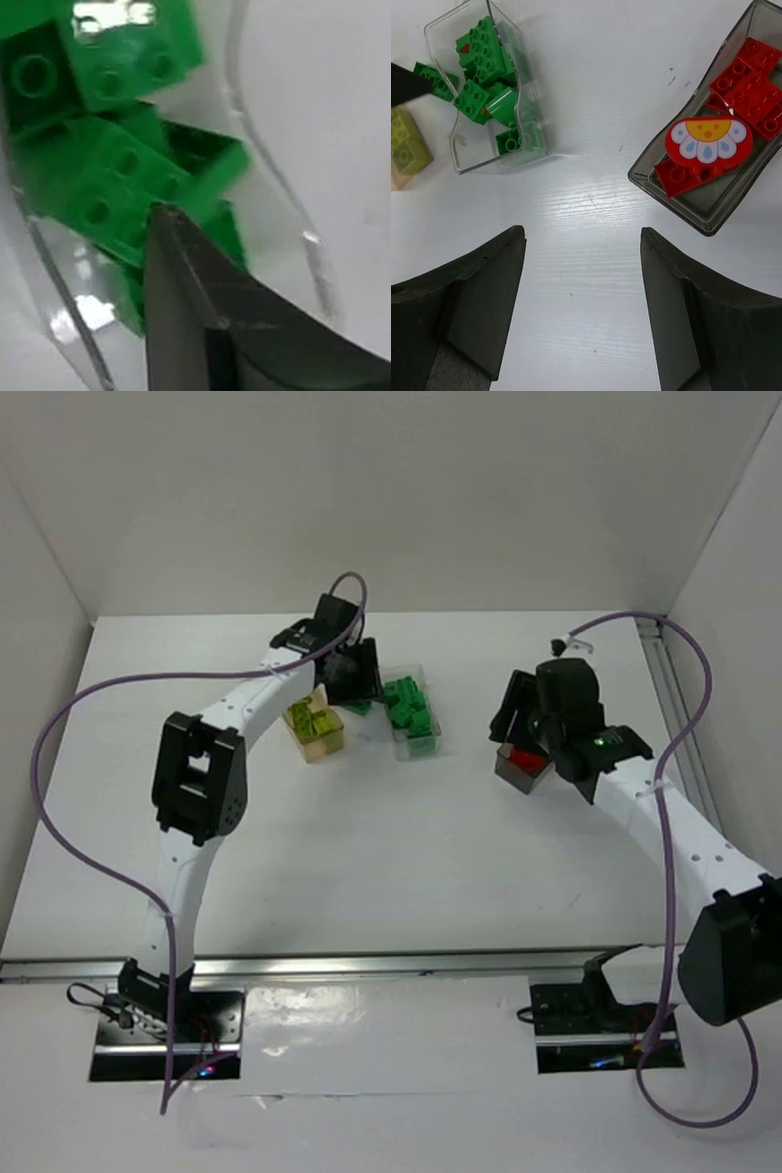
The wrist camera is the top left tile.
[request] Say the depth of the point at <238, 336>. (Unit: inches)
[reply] 3.4 inches
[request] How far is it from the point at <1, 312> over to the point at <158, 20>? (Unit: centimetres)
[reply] 11.7 centimetres
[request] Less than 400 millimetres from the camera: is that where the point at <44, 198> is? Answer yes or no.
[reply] yes
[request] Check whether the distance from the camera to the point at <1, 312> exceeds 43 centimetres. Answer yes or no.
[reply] no
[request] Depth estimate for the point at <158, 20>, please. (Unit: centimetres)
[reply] 22.9 centimetres
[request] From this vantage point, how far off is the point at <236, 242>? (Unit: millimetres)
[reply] 279 millimetres
